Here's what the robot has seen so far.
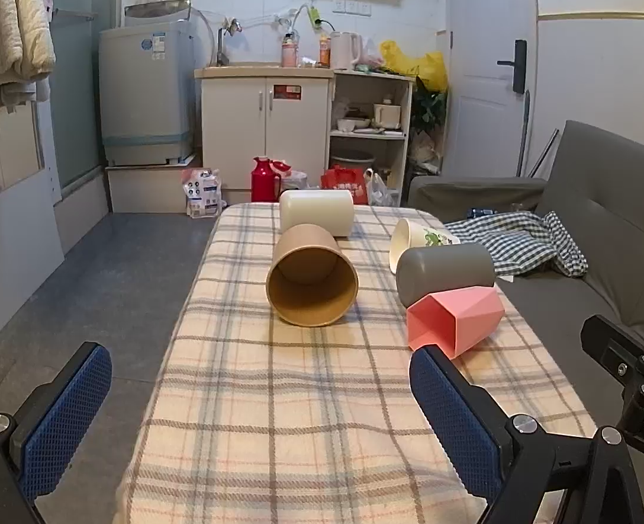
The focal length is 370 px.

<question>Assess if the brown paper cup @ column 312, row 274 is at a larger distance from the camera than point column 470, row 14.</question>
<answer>no</answer>
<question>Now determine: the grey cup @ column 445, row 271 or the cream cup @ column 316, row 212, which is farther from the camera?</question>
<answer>cream cup</answer>
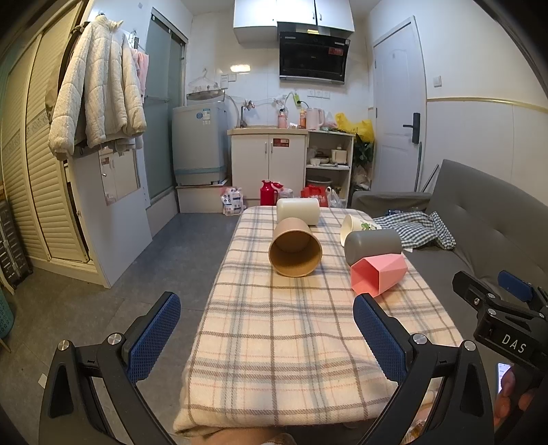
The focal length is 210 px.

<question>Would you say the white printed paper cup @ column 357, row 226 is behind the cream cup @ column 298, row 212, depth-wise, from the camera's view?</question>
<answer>no</answer>
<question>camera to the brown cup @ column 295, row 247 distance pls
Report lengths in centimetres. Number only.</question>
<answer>42.1</answer>
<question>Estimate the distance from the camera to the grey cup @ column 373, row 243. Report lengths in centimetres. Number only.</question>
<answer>34.9</answer>
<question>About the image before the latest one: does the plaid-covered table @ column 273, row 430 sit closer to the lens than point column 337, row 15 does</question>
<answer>yes</answer>
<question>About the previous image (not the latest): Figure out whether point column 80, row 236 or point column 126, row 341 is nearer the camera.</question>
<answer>point column 126, row 341</answer>
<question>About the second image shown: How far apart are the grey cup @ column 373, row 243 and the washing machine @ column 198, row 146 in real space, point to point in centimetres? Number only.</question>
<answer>182.7</answer>
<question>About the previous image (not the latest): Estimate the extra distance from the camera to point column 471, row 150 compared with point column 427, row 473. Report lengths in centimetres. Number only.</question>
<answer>166.0</answer>
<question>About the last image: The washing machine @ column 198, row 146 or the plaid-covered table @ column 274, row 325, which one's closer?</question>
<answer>plaid-covered table</answer>
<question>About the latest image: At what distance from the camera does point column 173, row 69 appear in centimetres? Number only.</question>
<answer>153.0</answer>
